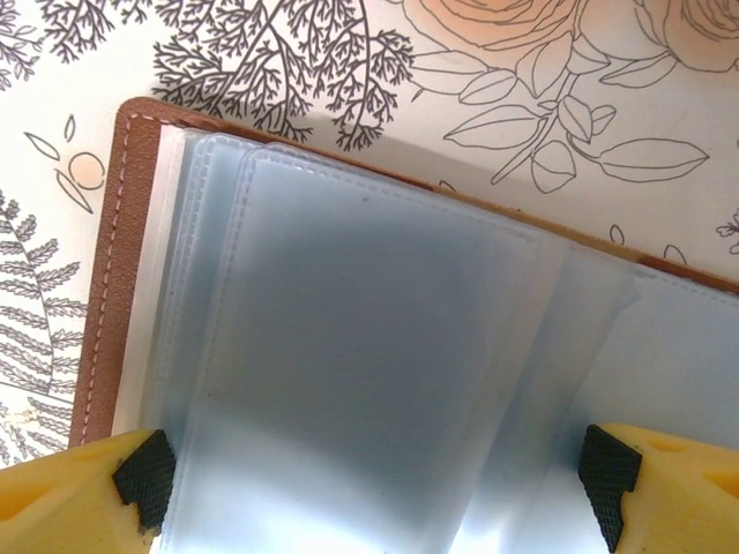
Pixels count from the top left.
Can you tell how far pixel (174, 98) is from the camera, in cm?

8.6

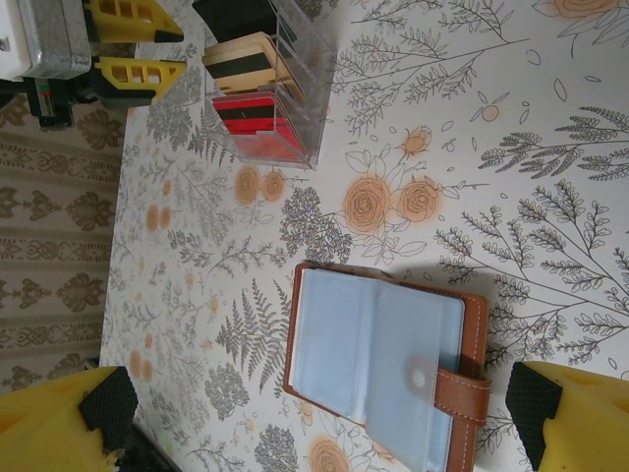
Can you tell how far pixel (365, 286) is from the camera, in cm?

25.5

